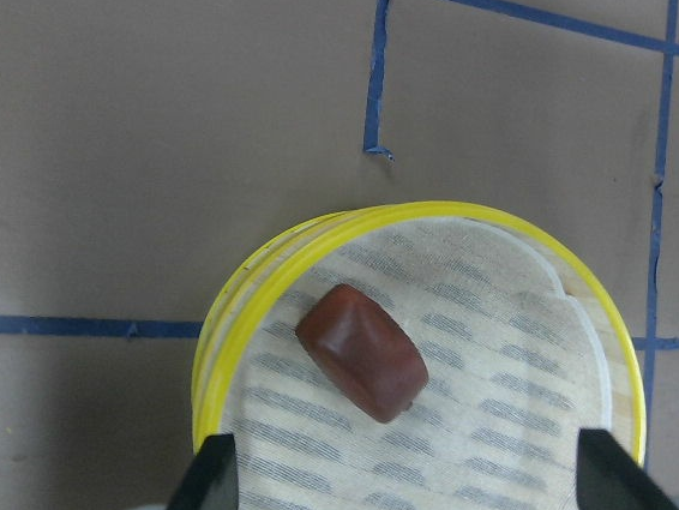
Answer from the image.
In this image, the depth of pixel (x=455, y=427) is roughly 31 centimetres.
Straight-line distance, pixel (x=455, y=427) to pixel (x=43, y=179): 27 centimetres.
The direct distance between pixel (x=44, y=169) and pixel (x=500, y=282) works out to 26 centimetres.
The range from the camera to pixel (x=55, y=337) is 32 centimetres.
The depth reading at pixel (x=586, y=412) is 31 centimetres.
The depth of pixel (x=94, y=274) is 33 centimetres.
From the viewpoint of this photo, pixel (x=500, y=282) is 30 centimetres away.
